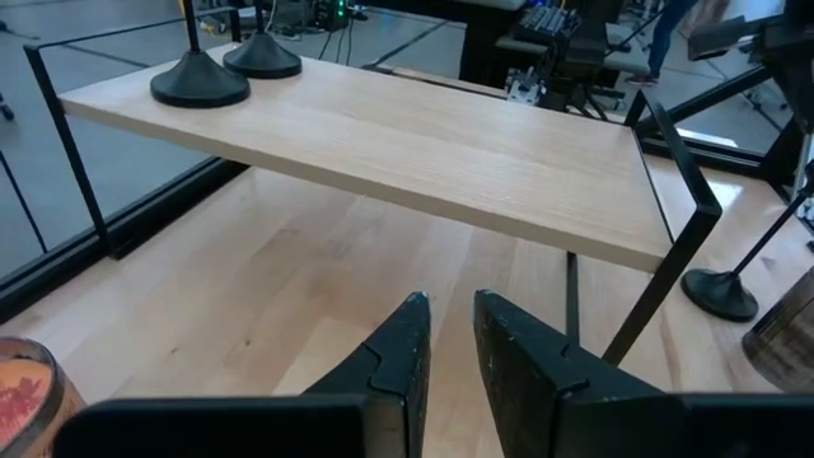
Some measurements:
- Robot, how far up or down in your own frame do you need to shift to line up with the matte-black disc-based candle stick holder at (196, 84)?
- Up 55 mm.
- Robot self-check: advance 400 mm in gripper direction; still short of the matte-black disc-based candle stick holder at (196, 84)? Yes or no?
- No.
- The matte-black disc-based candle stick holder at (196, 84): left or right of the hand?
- Left.
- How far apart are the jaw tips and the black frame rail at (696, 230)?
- Approx. 151 mm.
